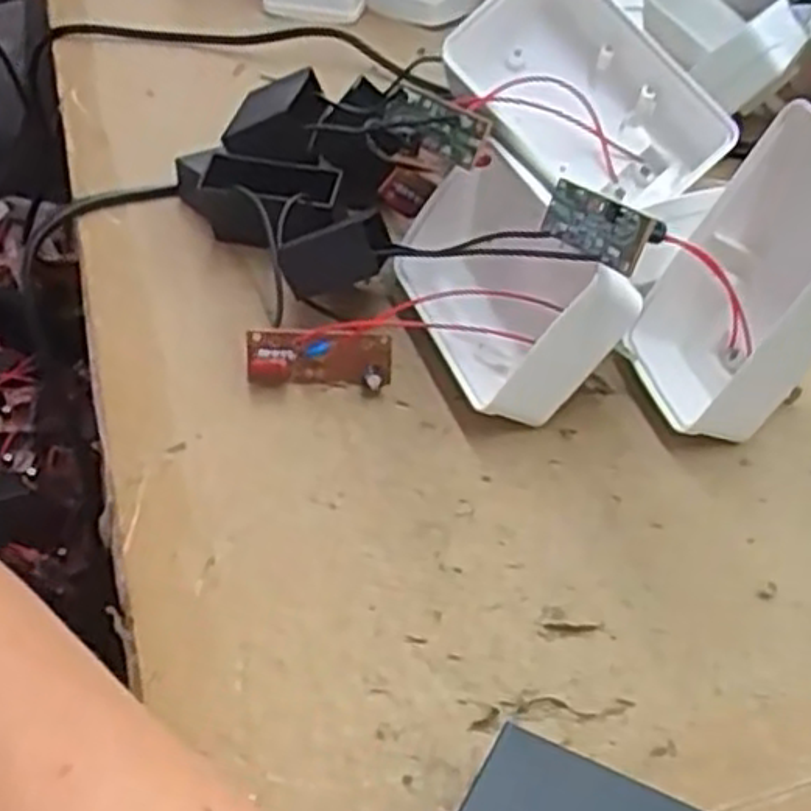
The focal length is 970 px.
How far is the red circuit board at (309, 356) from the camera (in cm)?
30.2
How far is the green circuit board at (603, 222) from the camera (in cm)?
26.5
